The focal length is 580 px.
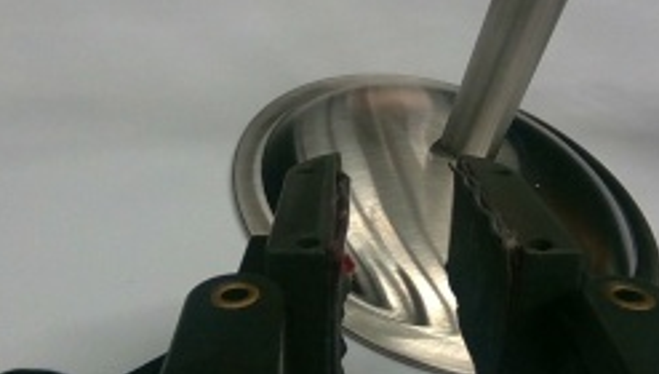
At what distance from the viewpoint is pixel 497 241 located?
8.0 cm

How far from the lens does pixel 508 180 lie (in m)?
0.09

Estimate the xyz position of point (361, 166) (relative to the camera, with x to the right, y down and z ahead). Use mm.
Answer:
(11, -7, 200)

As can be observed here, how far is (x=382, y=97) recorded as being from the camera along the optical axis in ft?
0.77

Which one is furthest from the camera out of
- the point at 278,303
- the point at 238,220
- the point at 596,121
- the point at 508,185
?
the point at 596,121

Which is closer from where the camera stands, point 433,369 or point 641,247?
point 433,369

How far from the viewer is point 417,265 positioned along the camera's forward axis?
17.0cm

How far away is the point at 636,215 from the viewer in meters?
0.21

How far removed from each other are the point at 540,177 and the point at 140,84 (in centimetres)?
15.3

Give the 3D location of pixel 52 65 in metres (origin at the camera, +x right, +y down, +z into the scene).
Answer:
(-0.104, -0.045, 0.219)

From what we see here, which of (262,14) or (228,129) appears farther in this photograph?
(262,14)

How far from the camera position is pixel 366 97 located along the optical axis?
0.761 feet

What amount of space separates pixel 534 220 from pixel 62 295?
0.12 m

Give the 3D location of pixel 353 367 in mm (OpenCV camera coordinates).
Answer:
(6, 45, 144)

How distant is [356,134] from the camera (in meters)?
0.21

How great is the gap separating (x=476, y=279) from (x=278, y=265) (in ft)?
0.11

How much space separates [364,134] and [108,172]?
0.290ft

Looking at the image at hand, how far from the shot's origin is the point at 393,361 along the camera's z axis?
0.482 ft

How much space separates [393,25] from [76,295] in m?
0.21

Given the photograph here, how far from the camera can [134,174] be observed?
0.18 metres

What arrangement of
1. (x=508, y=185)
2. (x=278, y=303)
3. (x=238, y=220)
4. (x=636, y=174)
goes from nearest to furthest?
(x=278, y=303) < (x=508, y=185) < (x=238, y=220) < (x=636, y=174)

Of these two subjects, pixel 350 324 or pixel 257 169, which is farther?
pixel 257 169
